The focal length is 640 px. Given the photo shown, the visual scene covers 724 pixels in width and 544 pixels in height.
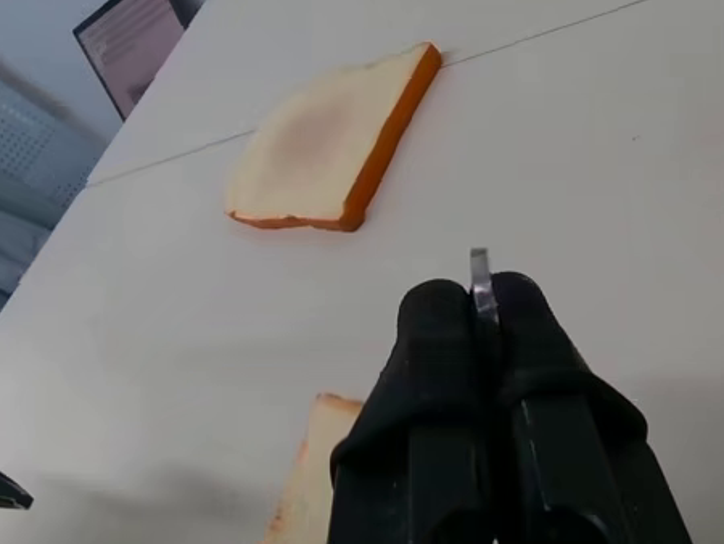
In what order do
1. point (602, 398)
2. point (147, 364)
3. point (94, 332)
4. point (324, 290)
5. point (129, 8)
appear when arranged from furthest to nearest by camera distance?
point (129, 8) > point (94, 332) > point (147, 364) > point (324, 290) > point (602, 398)

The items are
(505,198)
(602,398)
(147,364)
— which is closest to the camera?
(602,398)

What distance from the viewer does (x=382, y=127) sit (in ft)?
1.022

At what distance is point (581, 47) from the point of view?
26.0 cm

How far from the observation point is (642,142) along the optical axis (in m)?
0.209

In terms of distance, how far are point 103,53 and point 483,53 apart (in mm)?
1025

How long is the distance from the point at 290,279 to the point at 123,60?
38.38 inches

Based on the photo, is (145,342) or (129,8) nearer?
(145,342)

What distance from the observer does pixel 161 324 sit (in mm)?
383

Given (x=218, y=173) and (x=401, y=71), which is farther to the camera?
(x=218, y=173)

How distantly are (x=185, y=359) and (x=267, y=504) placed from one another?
122 mm

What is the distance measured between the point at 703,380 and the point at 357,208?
0.178m

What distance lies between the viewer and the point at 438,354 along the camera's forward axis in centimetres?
7.4

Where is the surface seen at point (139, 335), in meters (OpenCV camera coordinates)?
(-0.134, 0.038, 0.396)

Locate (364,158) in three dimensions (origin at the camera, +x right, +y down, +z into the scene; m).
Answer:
(0.002, -0.055, 0.306)

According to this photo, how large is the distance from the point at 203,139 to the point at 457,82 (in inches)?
10.81

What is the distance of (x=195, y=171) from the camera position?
1.606 feet

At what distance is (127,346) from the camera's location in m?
0.398

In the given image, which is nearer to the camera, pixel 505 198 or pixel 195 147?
pixel 505 198

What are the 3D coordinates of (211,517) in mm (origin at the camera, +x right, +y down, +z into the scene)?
(-59, 96, 255)

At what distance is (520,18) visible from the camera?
0.303m

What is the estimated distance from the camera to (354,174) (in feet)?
0.999

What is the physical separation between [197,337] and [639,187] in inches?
9.29
